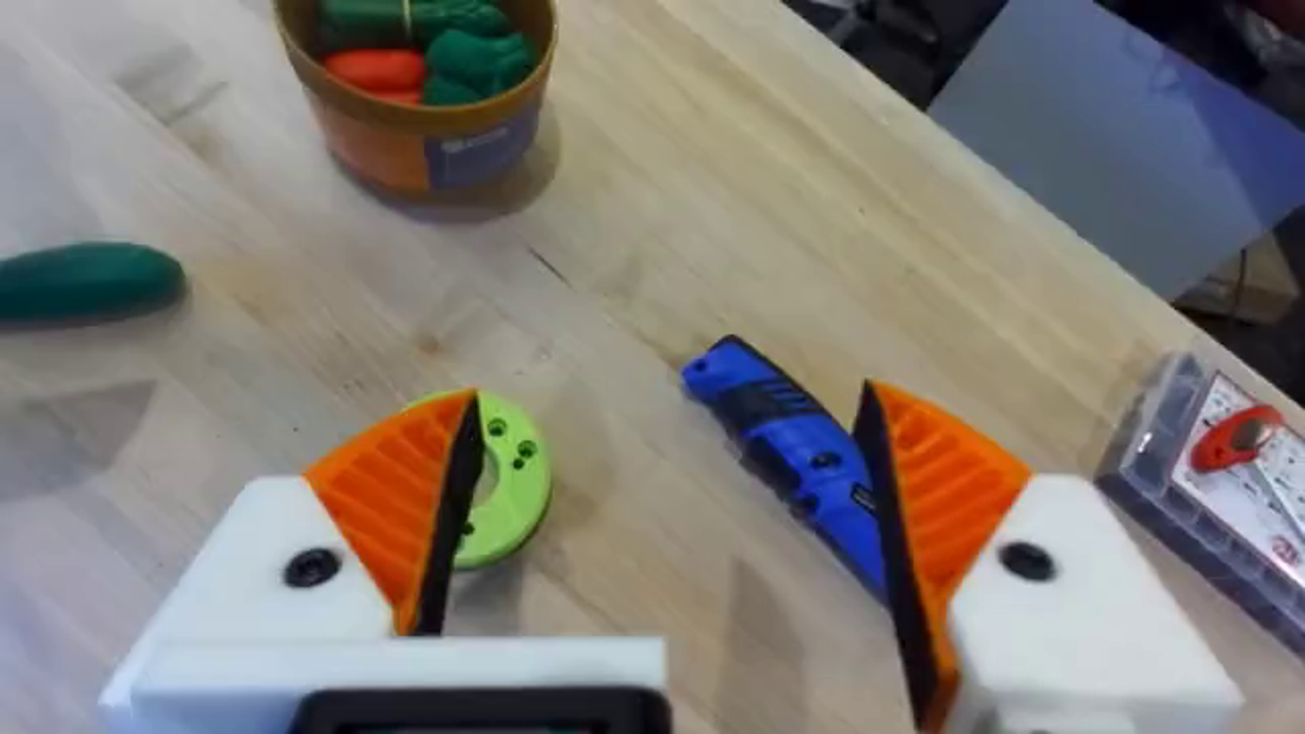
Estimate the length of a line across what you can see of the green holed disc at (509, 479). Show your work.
Actual size ≈ 7.6 cm
Edge pixels: (498, 559), (520, 408)
Size in the image = sqrt((520 - 498)^2 + (559 - 408)^2) = 153 px
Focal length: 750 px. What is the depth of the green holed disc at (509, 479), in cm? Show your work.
Distance = focal length * actual size / size in the image = 750 * 7.6 / 153 = 37.3 cm
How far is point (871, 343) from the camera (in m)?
0.481
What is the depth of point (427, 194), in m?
0.450
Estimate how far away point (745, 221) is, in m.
0.499
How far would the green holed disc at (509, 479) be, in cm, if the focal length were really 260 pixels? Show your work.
Distance = focal length * actual size / size in the image = 260 * 7.6 / 153 = 12.9 cm
